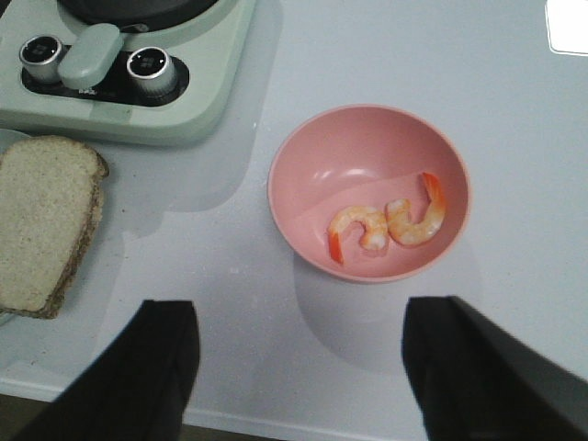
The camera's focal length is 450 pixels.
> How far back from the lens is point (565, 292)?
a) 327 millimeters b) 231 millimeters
a
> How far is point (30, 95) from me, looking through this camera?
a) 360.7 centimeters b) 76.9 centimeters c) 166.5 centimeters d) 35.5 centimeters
d
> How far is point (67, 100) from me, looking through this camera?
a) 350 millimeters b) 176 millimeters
a
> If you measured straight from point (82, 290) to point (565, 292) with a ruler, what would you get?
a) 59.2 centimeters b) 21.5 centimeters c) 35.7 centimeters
c
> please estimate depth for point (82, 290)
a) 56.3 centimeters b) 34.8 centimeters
b
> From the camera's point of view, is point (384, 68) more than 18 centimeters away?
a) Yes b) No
a
